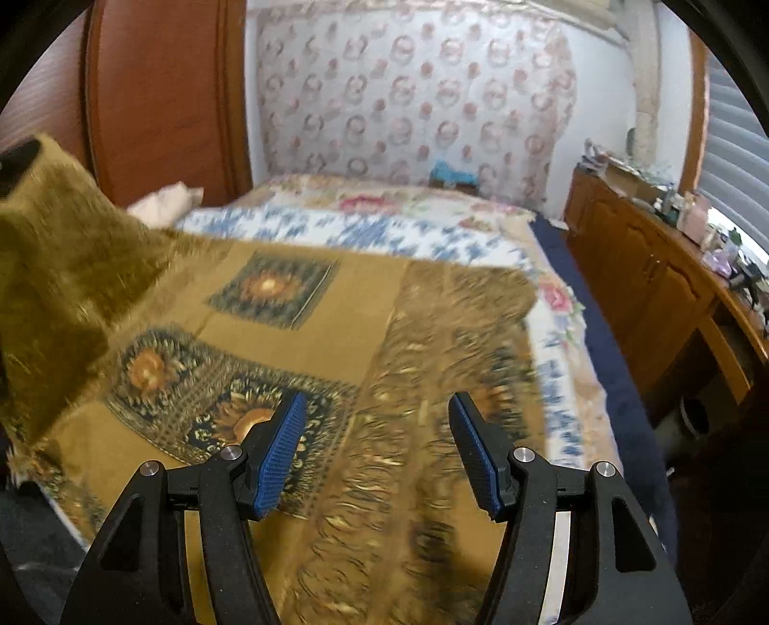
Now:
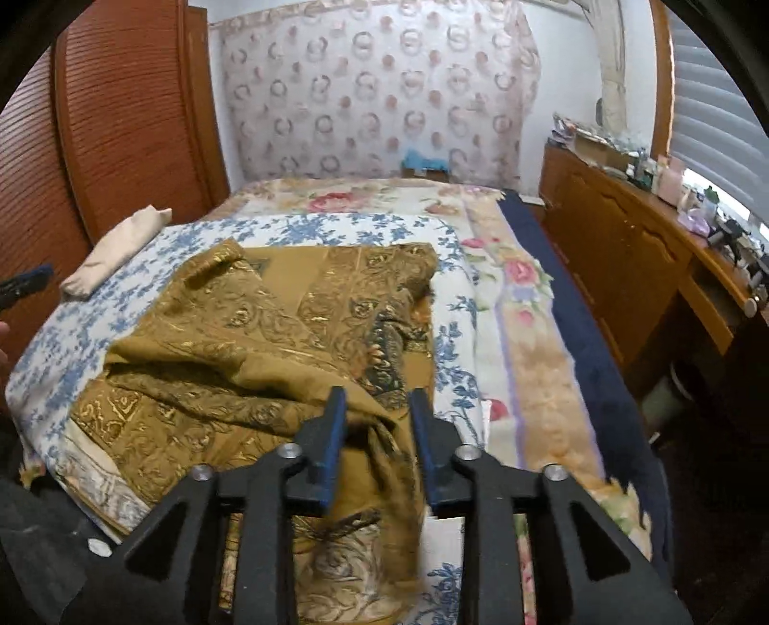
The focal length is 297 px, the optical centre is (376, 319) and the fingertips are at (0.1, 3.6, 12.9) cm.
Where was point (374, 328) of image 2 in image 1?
[494, 367]
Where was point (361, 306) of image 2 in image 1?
[465, 336]
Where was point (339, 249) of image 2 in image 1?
[418, 263]
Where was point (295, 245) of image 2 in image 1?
[360, 251]
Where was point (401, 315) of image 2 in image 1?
[517, 352]
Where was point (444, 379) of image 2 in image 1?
[551, 425]
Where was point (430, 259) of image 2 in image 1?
[530, 290]
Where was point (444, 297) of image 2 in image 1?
[538, 332]
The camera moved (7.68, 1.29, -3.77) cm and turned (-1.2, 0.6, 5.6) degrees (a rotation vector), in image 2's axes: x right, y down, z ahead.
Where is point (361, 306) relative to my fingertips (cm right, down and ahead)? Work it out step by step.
Same point in image 1: (465, 336)
Lens distortion: small
Without the rotation = (465, 336) rotated by (1.2, -0.6, -5.6) degrees = (462, 321)
Shift in x = 462 - 361 = 101 px
Pixels from centre = 462 - 376 = 86 px
Depth = (focal length × move right - pixels from centre × move ahead) / shift = (297 × 7.68 - 86 × (-3.77)) / 101 = (2280.96 - (-324.22)) / 101 = 2605.18 / 101 = 25.8 cm
Right of the camera = (x - centre x) × depth / focal length = (361 - 376) × 25.8 / 297 = -1.3 cm
Down from the camera = (y - centre y) × depth / focal length = (306 - 319) × 25.8 / 297 = -1.1 cm
From the fingertips = (right, down, depth) - fingertips = (-1.3, -1.1, 25.8) - (0.1, 3.6, 12.9) = (-1.4, -4.7, 12.9) cm
Between the fingers? no
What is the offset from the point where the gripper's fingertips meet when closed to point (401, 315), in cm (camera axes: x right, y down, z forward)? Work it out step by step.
Same point in image 1: (517, 352)
Lens distortion: too large to triangulate
Depth ≈ 22.7 cm
Right of the camera = (x - centre x) × depth / focal length = (401 - 376) × 22.7 / 297 = 1.9 cm
Down from the camera = (y - centre y) × depth / focal length = (315 - 319) × 22.7 / 297 = -0.3 cm
From the fingertips = (right, down, depth) - fingertips = (1.9, -0.3, 22.7) - (0.1, 3.6, 12.9) = (1.8, -3.9, 9.8) cm
Between the fingers? no
